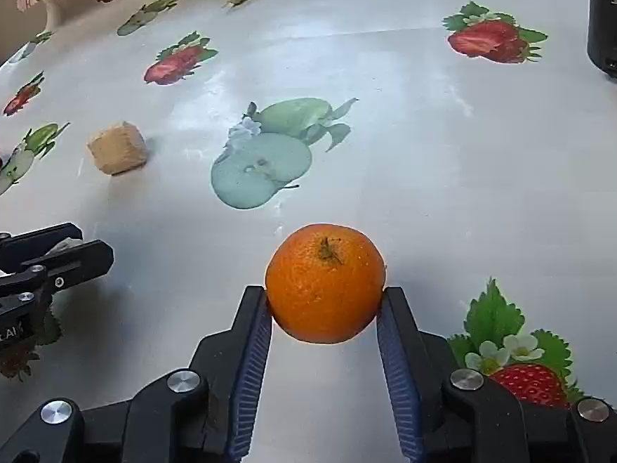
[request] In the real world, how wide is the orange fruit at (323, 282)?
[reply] 31mm
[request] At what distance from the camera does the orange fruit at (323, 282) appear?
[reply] 107mm
